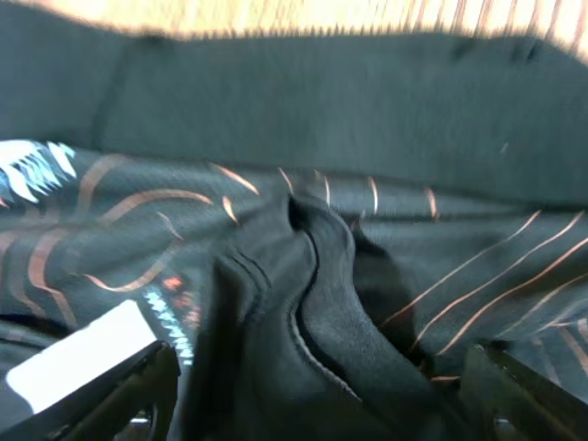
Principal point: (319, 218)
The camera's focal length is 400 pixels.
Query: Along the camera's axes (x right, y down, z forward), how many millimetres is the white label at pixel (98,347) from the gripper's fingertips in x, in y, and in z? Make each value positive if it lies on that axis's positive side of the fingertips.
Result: (-61, 1, 15)
